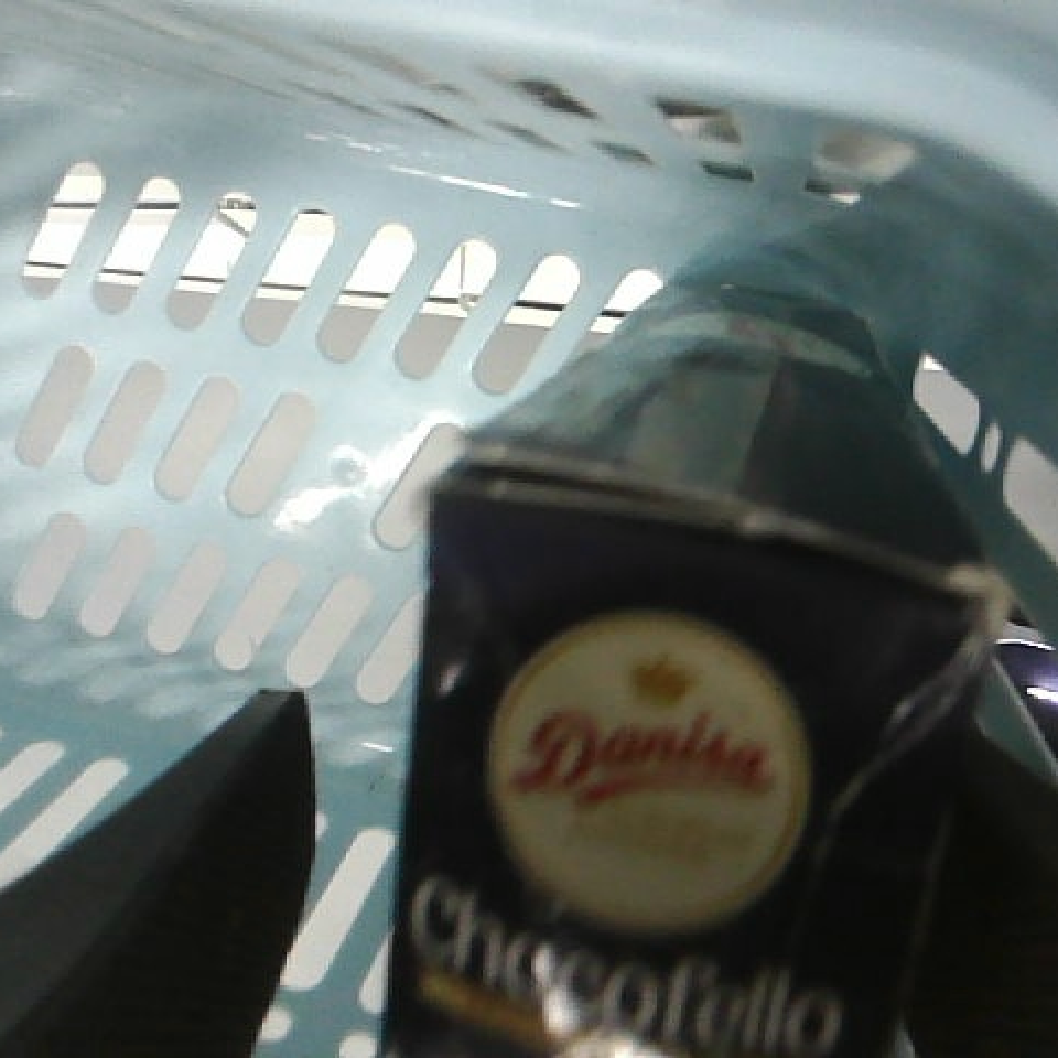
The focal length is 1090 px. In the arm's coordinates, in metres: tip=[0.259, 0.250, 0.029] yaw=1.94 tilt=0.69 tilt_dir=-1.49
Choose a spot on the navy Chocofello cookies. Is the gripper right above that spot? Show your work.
Navy Chocofello cookies: at (646, 772)
Going straight down, the gripper lands at: (575, 763)
Gap right in the image ≈ 0.028 m
Gap up in the image ≈ 0.018 m
Image right, in the arm's axes = (cos(yaw), sin(yaw)) = (cos(1.94), sin(1.94)) = (-0.361, 0.933)
Image up, in the arm's axes = (-sin(yaw), cos(yaw)) = (-0.933, -0.361)
Move = gap right × image right + gap up × image up = 0.028 × (-0.361, 0.933) + 0.018 × (-0.933, -0.361) = (-0.027, 0.020) m
New position = tip + move = (0.259, 0.250) + (-0.027, 0.020) = (0.232, 0.270) m
Distance to move = √((-0.027)² + 0.020²) = 0.034 m
Lined up (within 0.02 m)? 0.034 ≥ 0.02, so no
